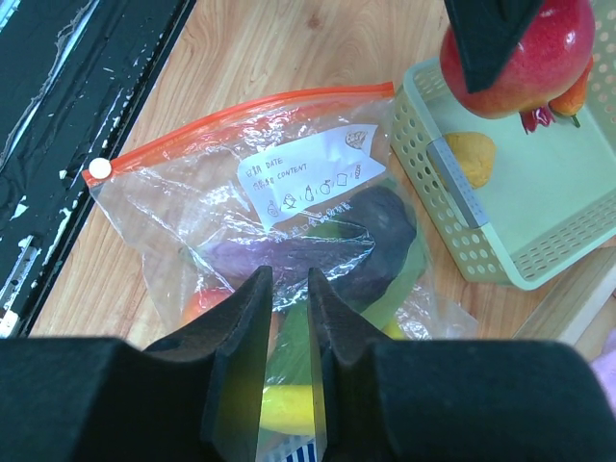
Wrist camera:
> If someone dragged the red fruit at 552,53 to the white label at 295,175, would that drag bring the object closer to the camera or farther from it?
farther
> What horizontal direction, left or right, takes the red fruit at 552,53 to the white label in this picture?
left
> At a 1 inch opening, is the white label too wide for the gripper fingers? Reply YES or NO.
YES
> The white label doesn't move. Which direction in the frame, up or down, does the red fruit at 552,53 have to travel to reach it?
down
